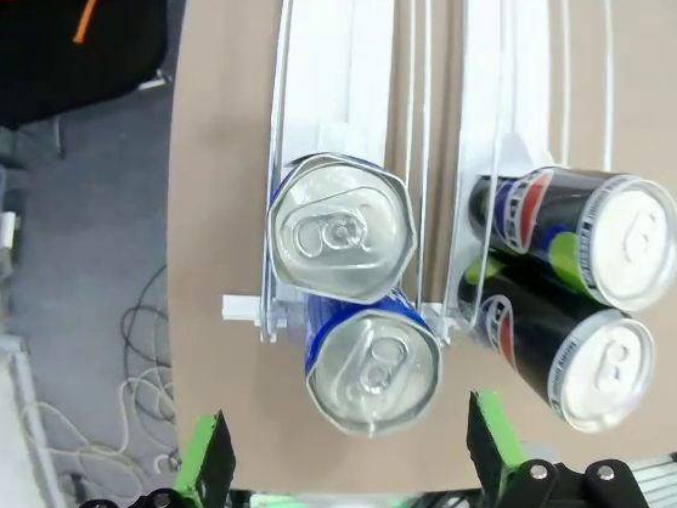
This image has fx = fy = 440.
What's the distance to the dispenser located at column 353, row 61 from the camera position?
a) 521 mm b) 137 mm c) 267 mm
c
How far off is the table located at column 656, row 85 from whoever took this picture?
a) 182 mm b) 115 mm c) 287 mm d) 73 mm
c
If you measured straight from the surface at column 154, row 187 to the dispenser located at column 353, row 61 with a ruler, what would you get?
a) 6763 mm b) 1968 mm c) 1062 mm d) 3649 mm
c
